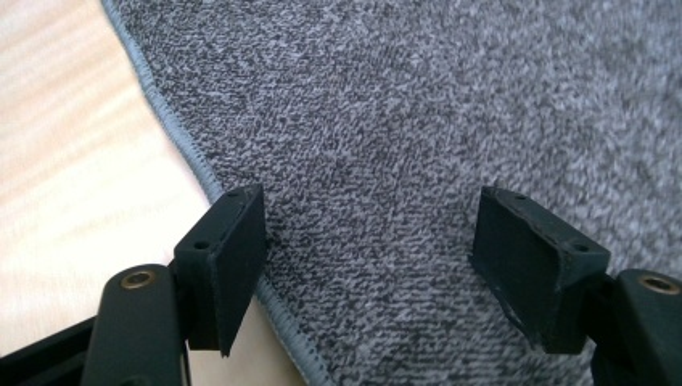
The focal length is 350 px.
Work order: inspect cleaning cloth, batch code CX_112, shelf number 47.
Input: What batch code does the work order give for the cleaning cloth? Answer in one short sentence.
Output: The batch code is CX_112.
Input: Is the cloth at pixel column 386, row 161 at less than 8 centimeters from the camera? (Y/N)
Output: N.
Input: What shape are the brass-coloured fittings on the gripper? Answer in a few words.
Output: Small and round.
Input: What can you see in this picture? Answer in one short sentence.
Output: A grey speckled cloth with a stitched edge, a light wooden surface, and two dark gripper fingers.
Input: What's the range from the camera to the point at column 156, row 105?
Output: Around 13.5 centimeters.
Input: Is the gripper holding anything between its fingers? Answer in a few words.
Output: No, it isn't gripping anything.
